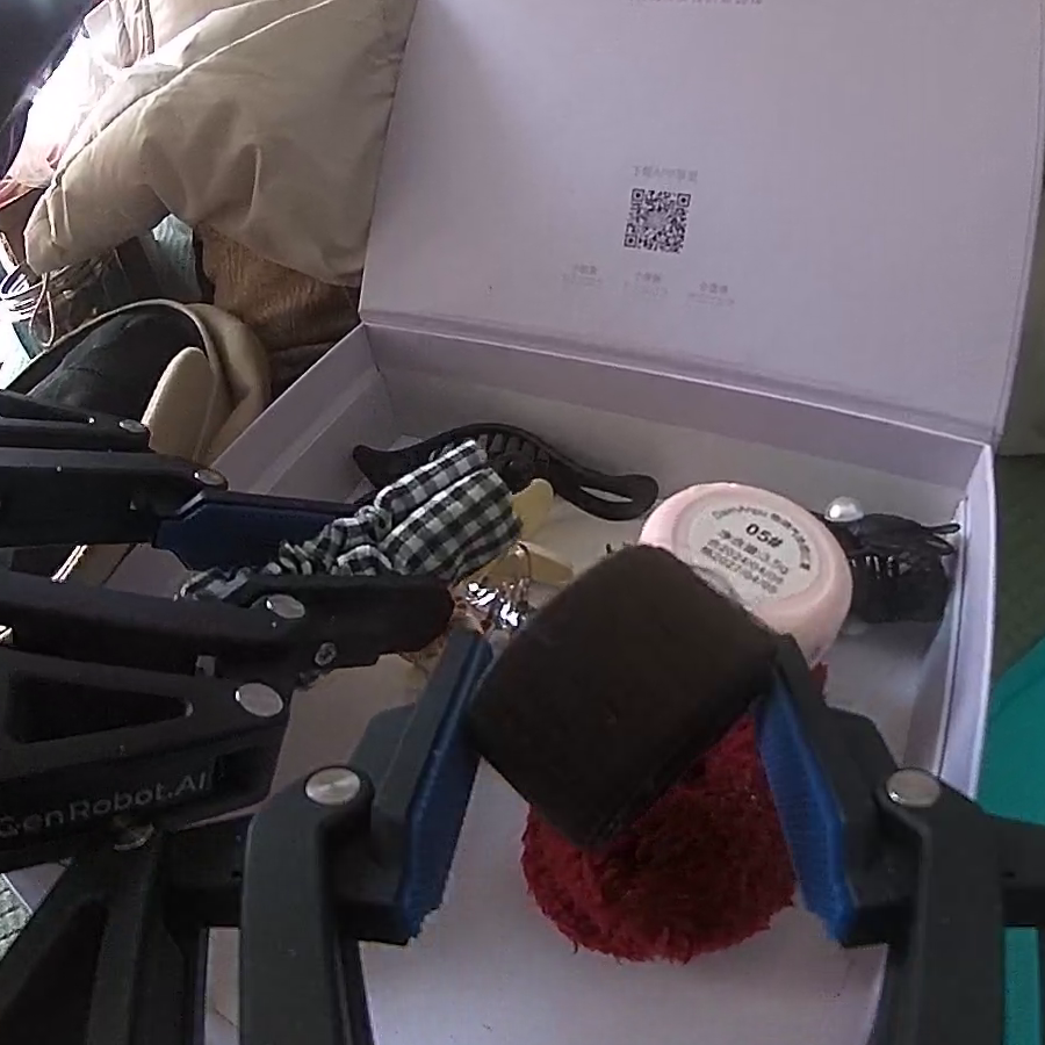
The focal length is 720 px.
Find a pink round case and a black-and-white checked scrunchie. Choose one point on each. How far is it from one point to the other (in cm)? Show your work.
Pink round case: pixel (740, 550), depth ≈ 15.3 cm
Black-and-white checked scrunchie: pixel (440, 520), depth ≈ 15.9 cm
Gap in the image plane ≈ 6.7 cm
Depth gap = 15.9 − 15.3 = 0.6 cm
Distance = √(gap in the image plane² + depth gap²) = √(6.7² + 0.6²) = 6.7 cm
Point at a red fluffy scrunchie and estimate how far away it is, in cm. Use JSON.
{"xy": [656, 876], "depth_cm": 11.5}
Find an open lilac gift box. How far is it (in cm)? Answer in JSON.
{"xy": [972, 588], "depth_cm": 16.1}
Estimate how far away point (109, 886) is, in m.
0.054
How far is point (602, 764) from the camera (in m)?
0.087
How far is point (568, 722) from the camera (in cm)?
9.0
